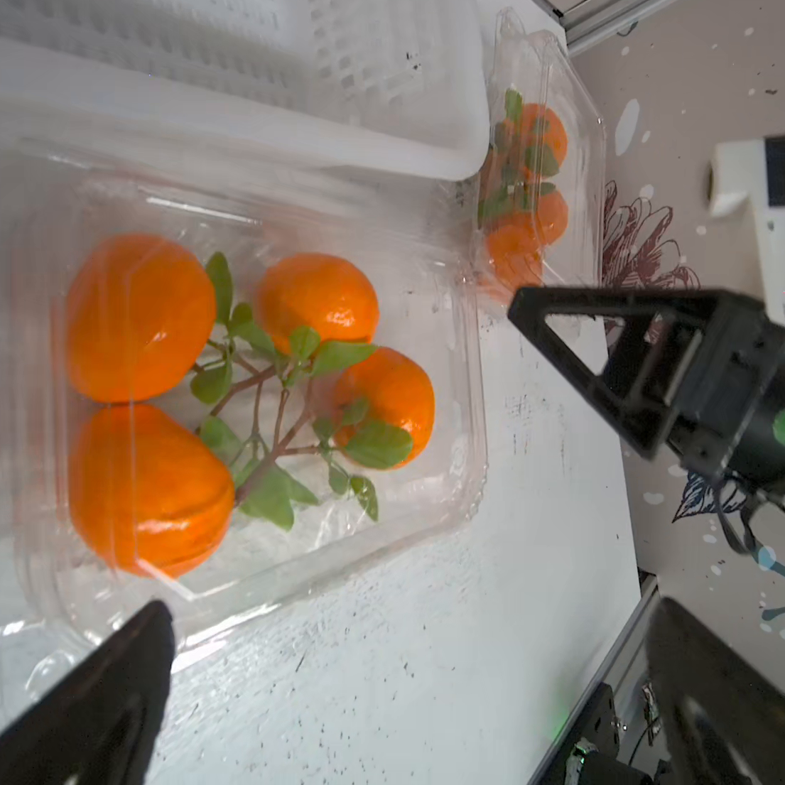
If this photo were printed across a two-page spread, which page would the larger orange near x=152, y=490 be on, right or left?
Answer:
left
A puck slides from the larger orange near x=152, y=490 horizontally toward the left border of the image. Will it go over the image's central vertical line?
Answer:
no
